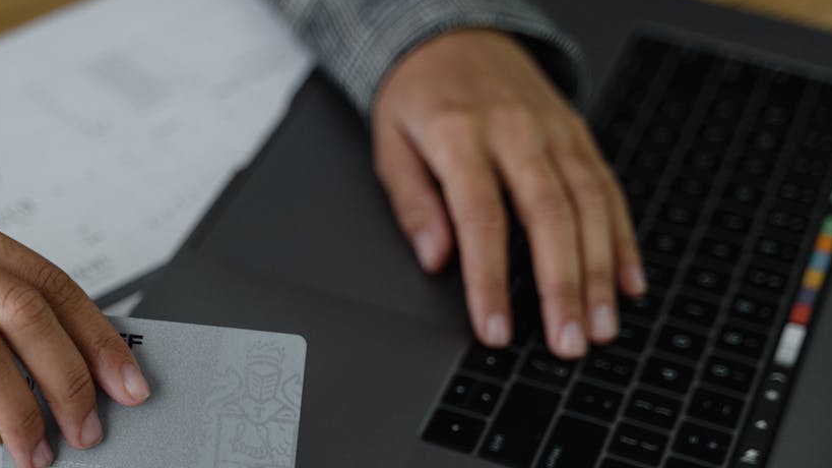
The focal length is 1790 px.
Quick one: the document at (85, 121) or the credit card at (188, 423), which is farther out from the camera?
document
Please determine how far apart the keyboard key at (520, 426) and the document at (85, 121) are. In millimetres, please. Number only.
238
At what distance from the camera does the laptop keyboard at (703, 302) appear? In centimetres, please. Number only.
64.1
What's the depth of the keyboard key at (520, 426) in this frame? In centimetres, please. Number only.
58.8
